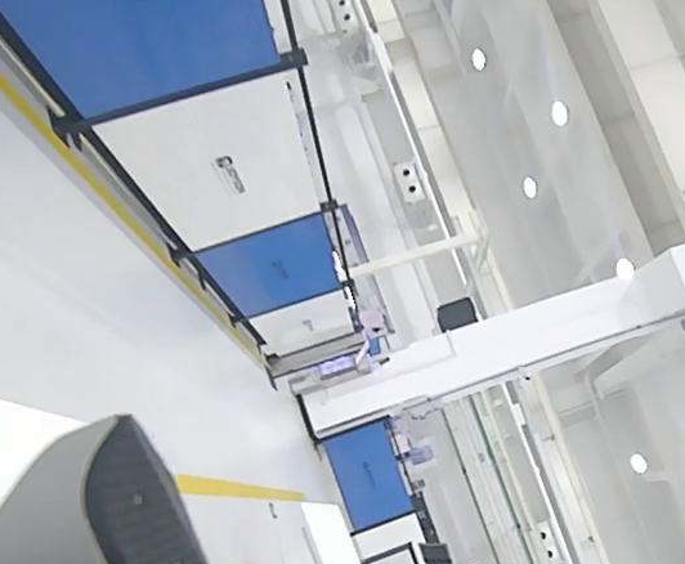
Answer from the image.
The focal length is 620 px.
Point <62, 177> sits 3.0 meters from the camera.
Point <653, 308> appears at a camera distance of 5.3 meters.
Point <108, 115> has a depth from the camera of 3.2 meters.
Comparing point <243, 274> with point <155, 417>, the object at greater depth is point <243, 274>.
